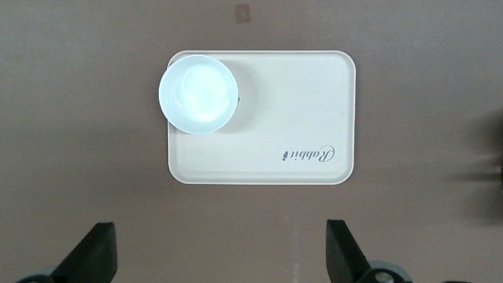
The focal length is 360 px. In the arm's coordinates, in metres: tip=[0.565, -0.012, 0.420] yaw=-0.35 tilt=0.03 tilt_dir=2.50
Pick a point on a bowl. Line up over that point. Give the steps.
Bowl: pixel (198, 89)
Going straight down, the gripper lands at: (247, 110)
Error right in the image: about -0.076 m
Error up in the image: about 0.037 m
Image right, in the arm's axes = (cos(yaw), sin(yaw)) = (cos(-0.35), sin(-0.35)) = (0.939, -0.343)
Image up, in the arm's axes = (-sin(yaw), cos(yaw)) = (0.343, 0.939)
Move = error right * image right + error up * image up = -0.076 * (0.939, -0.343) + 0.037 * (0.343, 0.939) = (-0.059, 0.061) m
Target = tip + move = (0.565, -0.012) + (-0.059, 0.061) = (0.506, 0.049) m
Length of the move = sqrt((-0.059)^2 + 0.061^2) = 0.085 m
Lined up before moving (within 0.02 m)? 0.085 >= 0.02, so no
